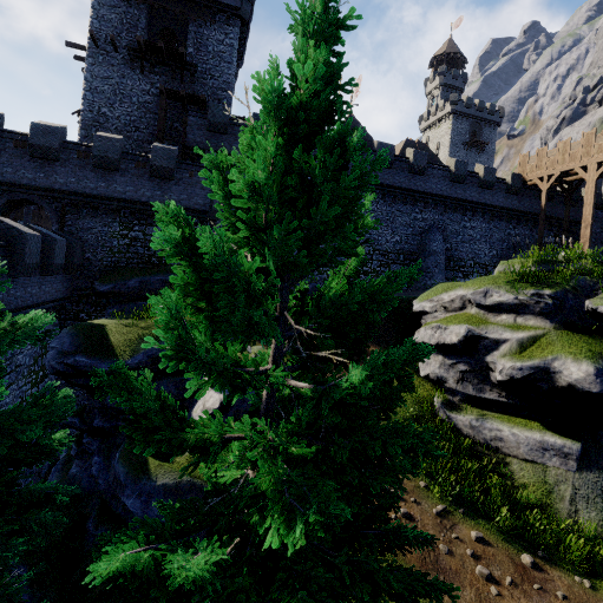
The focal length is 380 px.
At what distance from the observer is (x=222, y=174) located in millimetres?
4804

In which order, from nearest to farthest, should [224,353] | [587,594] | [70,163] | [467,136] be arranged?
[224,353], [587,594], [70,163], [467,136]

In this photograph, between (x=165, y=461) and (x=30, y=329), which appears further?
(x=165, y=461)

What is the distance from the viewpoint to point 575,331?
12.3m

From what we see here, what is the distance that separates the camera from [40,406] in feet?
23.8

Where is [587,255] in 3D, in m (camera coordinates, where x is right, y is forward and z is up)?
(11.02, 13.74, 1.79)

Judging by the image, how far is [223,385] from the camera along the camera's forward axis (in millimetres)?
4110

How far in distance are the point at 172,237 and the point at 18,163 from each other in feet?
77.9

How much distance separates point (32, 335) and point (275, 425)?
501cm

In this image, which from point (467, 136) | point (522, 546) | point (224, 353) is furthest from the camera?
point (467, 136)

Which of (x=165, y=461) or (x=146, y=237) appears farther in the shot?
(x=146, y=237)

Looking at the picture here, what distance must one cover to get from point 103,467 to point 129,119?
23.4 m

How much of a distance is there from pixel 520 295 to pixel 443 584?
11042 mm

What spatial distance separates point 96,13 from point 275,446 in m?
33.1

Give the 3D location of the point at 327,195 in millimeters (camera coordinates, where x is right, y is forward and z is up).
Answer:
(307, 4204, 1214)

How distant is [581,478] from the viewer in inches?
451

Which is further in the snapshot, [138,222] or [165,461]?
[138,222]

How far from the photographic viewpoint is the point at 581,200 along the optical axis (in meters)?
34.6

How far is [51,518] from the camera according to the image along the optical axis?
6542 millimetres

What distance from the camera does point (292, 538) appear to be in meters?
3.00

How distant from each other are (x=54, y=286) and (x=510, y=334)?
69.7ft

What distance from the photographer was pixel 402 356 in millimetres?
3603

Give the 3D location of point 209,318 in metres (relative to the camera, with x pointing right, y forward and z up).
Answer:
(-0.99, 4.23, -0.17)
